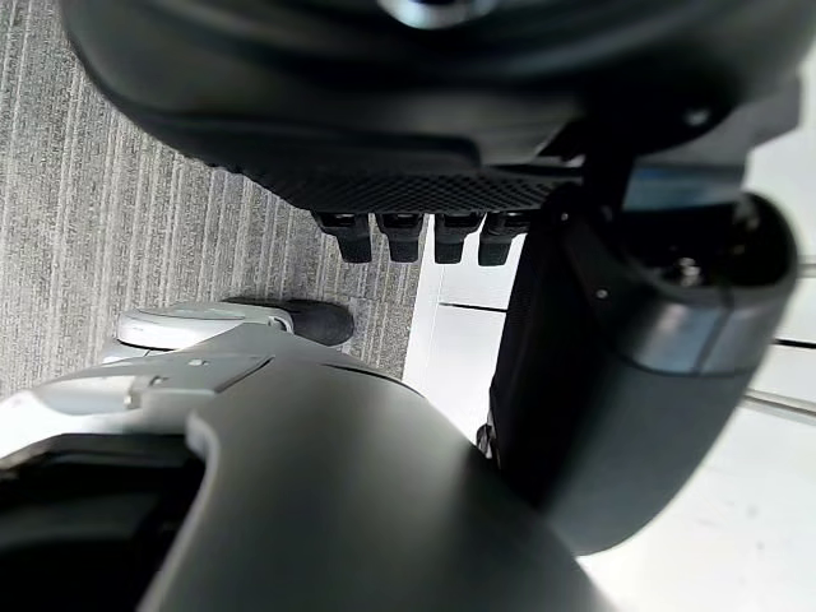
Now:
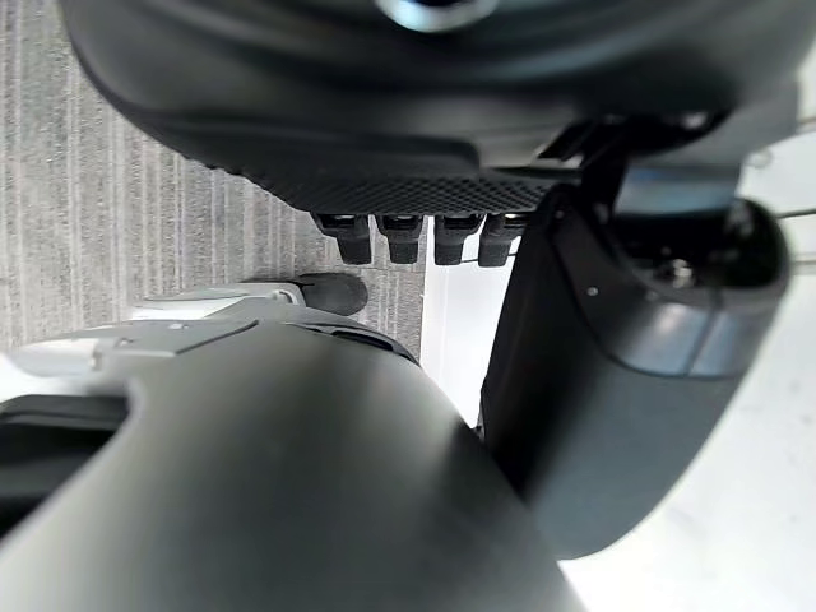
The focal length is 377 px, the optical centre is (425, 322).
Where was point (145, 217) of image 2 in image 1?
[136, 226]
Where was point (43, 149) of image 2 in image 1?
[39, 148]
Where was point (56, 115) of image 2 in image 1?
[56, 115]
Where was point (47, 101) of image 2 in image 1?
[48, 100]
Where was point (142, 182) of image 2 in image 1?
[136, 191]
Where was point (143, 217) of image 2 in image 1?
[134, 225]
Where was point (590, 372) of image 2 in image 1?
on the gripper
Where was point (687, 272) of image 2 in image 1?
on the gripper
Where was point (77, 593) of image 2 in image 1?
out of view
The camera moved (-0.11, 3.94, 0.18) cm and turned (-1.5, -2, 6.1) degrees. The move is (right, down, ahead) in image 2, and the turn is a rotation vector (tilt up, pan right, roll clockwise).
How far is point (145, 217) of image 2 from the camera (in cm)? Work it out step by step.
Match in image 1: (136, 226)
Lens distortion: small
Without the rotation = (136, 226) rotated by (1.5, 2, -6.1) degrees = (146, 248)
Shift in y = 248 − 217 = 31 px
Pixels from centre = 248 − 322 = -74 px
Depth = (focal length × move down − pixels from centre × move ahead) ÷ shift = (377 × 3.94 − (-74) × 0.18) ÷ 31 = (1485.38 − (-13.32)) ÷ 31 = 1498.7 ÷ 31 = 48.3 cm
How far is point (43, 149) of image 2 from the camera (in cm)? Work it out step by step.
Match in image 1: (39, 148)
Lens distortion: too large to triangulate
Depth by eye ≈ 44.3 cm
